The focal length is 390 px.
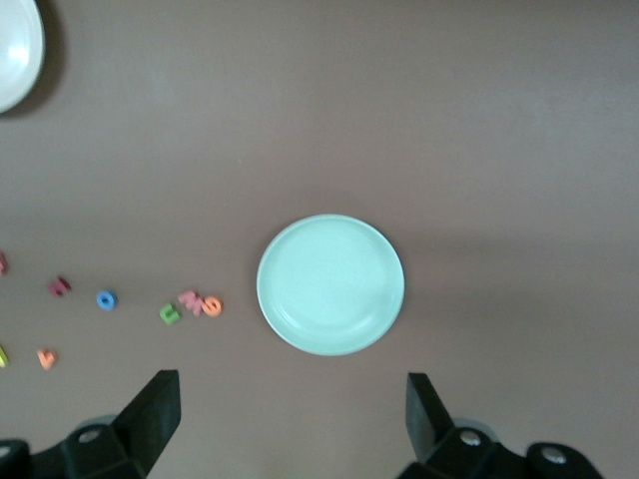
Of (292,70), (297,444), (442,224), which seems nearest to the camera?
(292,70)

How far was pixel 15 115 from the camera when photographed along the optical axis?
1.643 feet

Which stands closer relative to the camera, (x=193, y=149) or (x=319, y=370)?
(x=193, y=149)

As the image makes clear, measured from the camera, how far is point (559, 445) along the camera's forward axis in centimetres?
9.9

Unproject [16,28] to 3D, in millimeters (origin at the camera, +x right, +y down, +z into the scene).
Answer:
(-373, -260, 469)

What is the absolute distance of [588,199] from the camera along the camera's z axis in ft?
1.677

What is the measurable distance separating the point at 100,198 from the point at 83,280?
0.126m

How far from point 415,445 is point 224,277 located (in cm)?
44.9

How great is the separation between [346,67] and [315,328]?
13.91 inches

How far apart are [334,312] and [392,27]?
0.379m

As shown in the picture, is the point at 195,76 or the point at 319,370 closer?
the point at 195,76

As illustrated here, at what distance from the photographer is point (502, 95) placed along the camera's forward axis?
48.5 centimetres

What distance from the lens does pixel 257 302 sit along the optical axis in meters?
0.554

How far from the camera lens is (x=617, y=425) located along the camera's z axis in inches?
22.92

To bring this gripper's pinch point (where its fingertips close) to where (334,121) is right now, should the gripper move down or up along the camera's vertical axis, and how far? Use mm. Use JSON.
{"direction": "up", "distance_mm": 214}

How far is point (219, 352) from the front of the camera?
0.573 metres

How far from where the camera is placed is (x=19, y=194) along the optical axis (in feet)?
1.719

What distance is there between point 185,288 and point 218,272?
0.179 ft

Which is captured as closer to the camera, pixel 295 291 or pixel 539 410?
pixel 295 291

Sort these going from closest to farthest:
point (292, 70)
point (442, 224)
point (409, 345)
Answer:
1. point (292, 70)
2. point (442, 224)
3. point (409, 345)

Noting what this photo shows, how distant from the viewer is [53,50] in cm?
48.3

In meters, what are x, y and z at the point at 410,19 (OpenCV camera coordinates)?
(0.108, -0.271, 0.468)

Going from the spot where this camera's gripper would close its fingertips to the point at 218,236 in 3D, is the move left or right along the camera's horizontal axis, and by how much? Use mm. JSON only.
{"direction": "left", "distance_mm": 132}

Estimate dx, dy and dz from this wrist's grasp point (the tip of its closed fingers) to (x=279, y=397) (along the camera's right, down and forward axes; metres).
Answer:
(-0.055, 0.179, 0.424)

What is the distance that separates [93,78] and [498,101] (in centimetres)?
51.7

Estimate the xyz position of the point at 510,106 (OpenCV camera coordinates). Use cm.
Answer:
(24.0, -17.1, 48.7)

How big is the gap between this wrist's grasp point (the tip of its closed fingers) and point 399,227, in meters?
0.387
